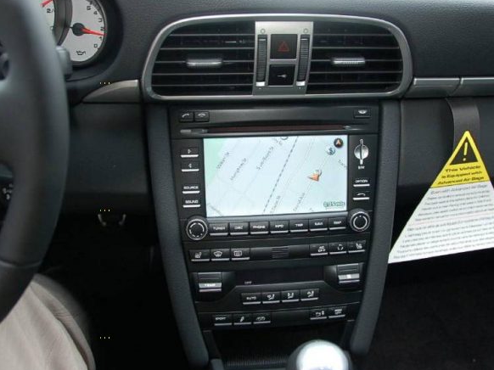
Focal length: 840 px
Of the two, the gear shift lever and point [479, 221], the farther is point [479, 221].
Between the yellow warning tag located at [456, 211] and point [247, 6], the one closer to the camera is point [247, 6].
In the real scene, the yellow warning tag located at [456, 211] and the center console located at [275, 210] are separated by 190 millimeters, point to point.
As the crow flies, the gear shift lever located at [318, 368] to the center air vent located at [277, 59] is 274 millimeters.
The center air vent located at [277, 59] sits 758 millimeters from the camera.
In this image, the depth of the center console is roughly 819 millimeters.
